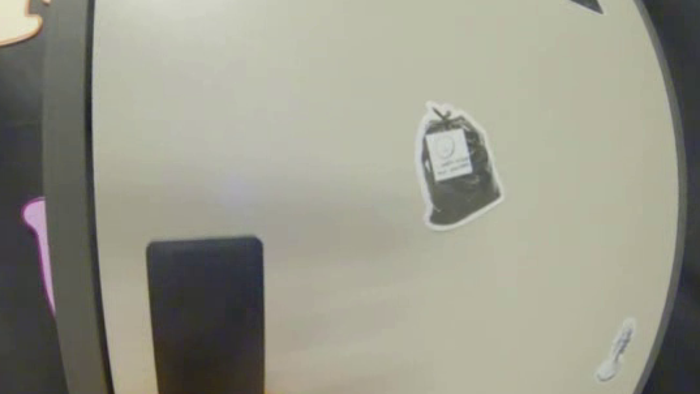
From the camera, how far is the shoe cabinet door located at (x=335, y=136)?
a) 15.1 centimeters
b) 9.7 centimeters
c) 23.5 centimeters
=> a) 15.1 centimeters
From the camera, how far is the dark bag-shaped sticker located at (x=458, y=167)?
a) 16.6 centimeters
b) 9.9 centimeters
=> a) 16.6 centimeters
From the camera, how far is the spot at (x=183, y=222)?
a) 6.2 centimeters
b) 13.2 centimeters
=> b) 13.2 centimeters
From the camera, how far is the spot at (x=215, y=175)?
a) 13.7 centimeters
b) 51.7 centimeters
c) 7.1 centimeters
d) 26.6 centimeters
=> a) 13.7 centimeters
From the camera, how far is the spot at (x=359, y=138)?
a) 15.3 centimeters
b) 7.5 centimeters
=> a) 15.3 centimeters
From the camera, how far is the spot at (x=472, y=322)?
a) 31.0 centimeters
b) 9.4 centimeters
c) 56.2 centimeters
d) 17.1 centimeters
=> d) 17.1 centimeters
